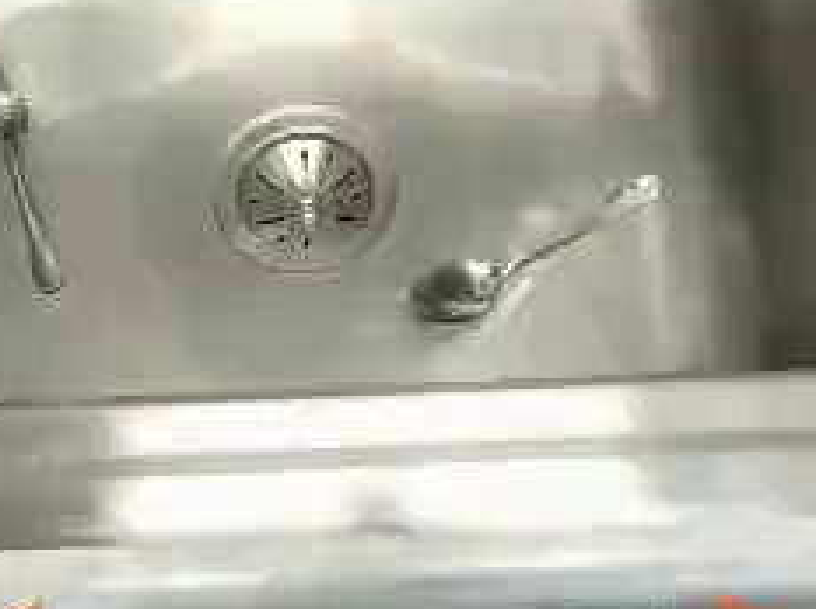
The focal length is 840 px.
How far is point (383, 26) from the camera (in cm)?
53.5
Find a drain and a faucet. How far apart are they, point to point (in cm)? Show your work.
Drain: pixel (306, 197), depth ≈ 51.6 cm
Faucet: pixel (1, 110), depth ≈ 50.7 cm
Offset across the image ≈ 19.2 cm
Depth offset = 51.6 - 50.7 = 0.9 cm
Straight-line distance = √(offset across the image² + depth offset²) = √(19.2² + 0.9²) = 19.2 cm
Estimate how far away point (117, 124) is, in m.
0.521
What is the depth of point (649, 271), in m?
0.494
